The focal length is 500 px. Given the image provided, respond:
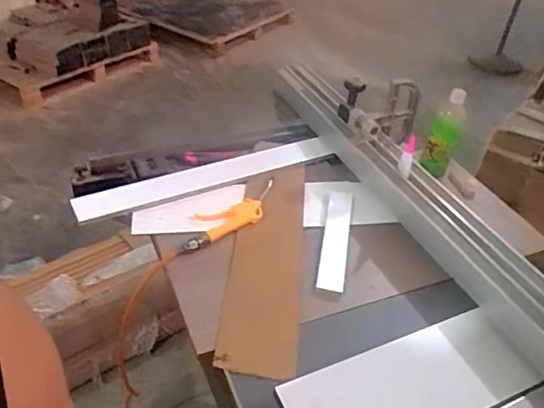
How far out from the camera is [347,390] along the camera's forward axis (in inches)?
28.62

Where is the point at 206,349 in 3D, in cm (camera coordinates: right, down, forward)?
(-10.1, 22.2, 77.0)

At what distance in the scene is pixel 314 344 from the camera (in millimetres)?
785

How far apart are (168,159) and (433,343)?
2.097ft

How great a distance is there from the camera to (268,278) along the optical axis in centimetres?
86.5

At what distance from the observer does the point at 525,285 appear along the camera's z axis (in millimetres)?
812

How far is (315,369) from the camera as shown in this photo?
749 millimetres

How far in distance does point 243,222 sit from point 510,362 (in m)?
0.514

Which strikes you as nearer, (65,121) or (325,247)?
(325,247)

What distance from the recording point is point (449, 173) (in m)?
1.186

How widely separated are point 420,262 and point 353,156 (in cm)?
29.8

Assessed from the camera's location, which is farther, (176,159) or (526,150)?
(526,150)

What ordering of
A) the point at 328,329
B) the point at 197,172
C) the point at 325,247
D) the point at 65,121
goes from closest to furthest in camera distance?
1. the point at 328,329
2. the point at 325,247
3. the point at 197,172
4. the point at 65,121

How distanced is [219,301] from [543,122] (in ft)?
6.326

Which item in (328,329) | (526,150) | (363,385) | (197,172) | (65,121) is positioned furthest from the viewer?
(65,121)

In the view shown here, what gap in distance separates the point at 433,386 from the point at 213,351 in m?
0.327

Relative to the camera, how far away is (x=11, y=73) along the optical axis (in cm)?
255.5

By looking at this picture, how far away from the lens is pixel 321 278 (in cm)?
88.0

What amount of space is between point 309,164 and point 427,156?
26.7 cm

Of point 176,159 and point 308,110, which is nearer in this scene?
point 176,159

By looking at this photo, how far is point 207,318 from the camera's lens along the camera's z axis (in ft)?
2.643

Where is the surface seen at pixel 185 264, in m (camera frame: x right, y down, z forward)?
(-0.153, 0.107, 0.893)

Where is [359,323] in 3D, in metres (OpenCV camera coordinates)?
(0.143, 0.195, 0.825)
